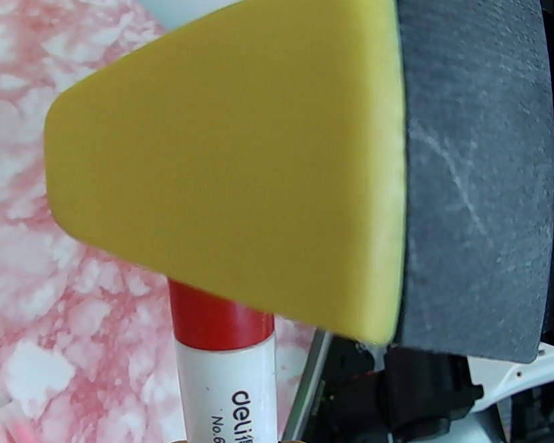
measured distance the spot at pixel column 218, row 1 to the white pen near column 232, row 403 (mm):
561
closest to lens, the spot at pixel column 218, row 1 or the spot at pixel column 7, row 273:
spot at pixel column 7, row 273
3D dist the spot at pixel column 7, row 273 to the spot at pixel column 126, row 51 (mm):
294
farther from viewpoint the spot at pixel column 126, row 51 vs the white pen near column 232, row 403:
spot at pixel column 126, row 51
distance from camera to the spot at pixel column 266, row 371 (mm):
69
